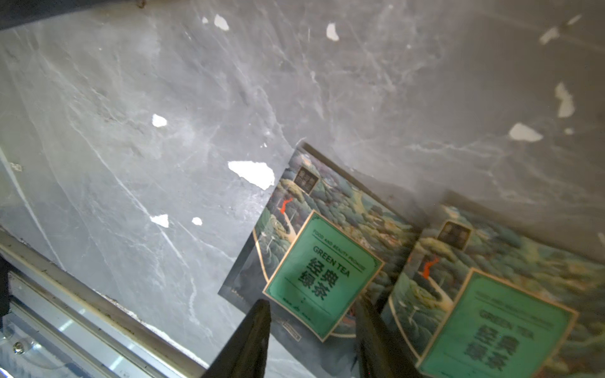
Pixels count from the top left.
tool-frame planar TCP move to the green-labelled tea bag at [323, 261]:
0.6 cm to the right, 1.6 cm up
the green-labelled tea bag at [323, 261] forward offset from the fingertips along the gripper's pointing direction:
1.2 cm
